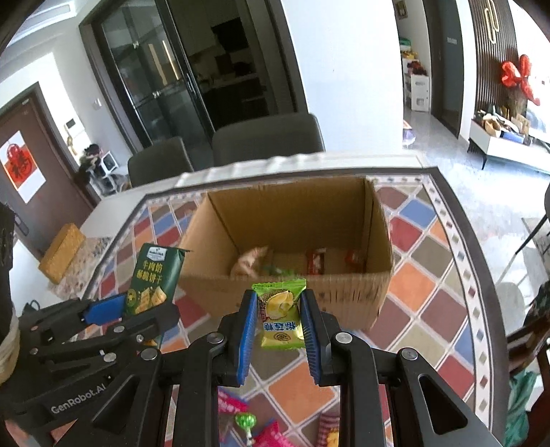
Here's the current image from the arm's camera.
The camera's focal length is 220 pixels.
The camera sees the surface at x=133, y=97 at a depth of 135.8 centimetres.
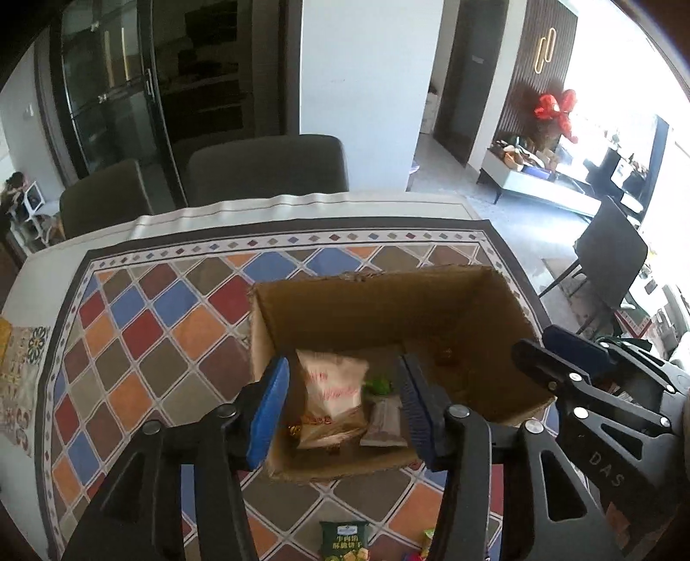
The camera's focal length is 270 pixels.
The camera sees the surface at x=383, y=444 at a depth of 24.6 centimetres.
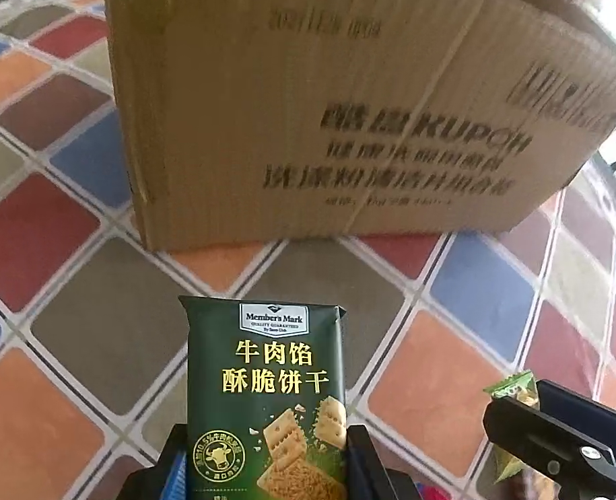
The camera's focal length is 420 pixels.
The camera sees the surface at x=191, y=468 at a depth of 9.4 centimetres.
